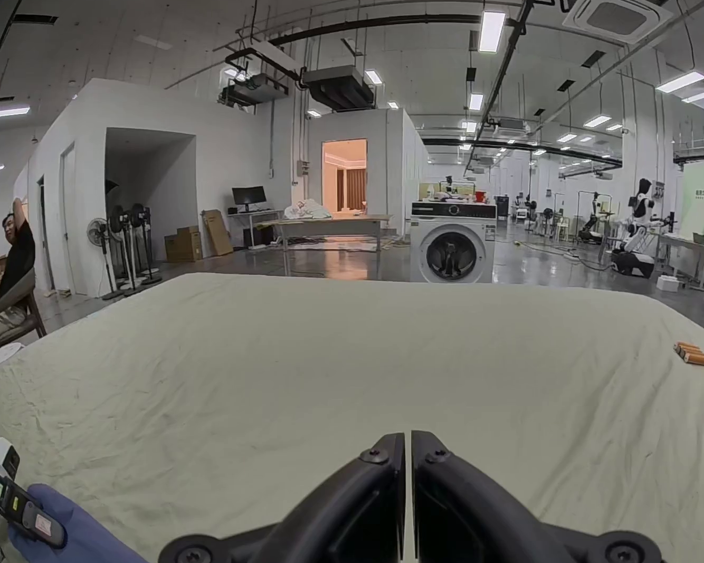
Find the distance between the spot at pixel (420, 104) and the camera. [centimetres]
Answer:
Its depth is about 785.6 centimetres.
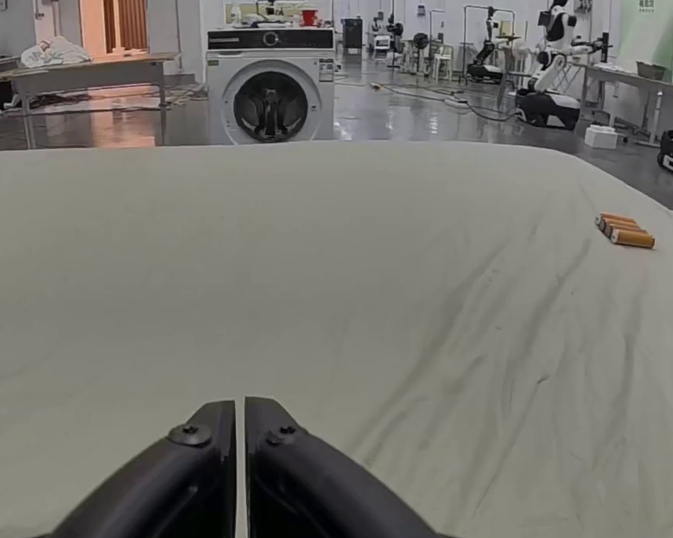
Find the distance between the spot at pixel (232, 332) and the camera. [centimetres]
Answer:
Its depth is about 39.5 centimetres.
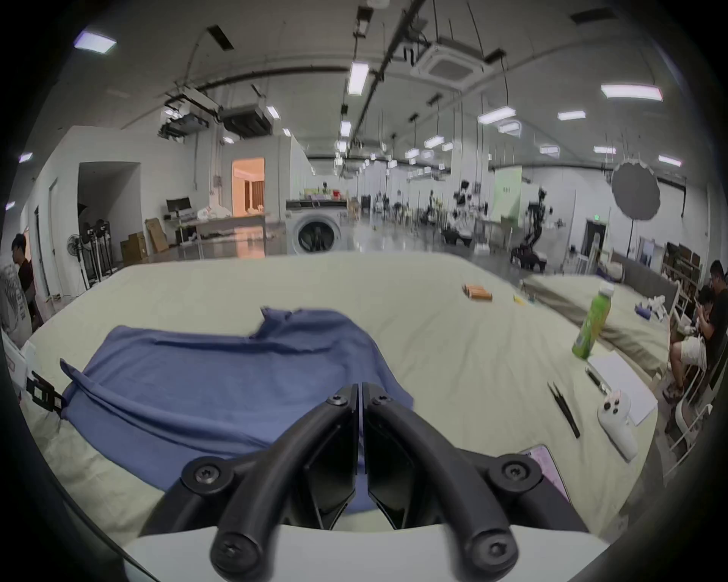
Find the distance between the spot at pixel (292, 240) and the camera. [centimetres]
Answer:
Its depth is about 195.6 centimetres.
